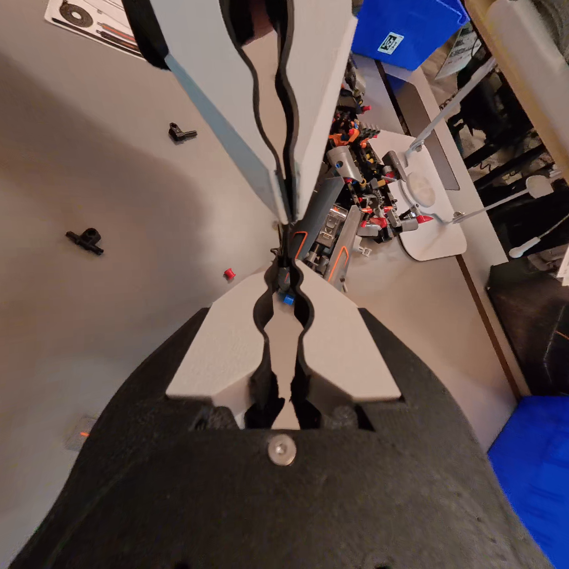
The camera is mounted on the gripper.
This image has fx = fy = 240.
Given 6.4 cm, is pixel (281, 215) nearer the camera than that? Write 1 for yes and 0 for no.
0
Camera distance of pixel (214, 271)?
21.0 cm
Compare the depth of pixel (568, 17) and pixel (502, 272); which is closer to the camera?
Pixel (568, 17)
